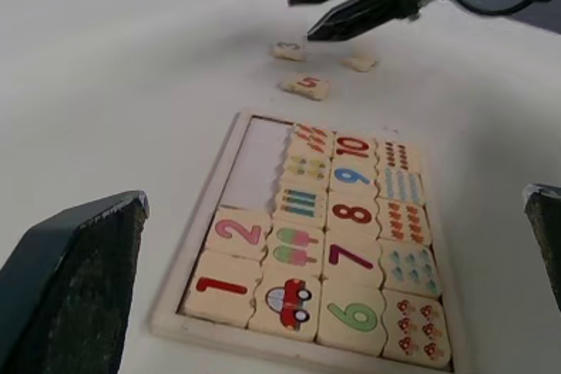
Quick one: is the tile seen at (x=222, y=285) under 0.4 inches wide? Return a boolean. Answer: false
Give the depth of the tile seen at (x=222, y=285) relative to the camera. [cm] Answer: 23.8 centimeters
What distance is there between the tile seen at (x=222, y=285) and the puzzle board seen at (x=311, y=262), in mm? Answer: 45 millimeters
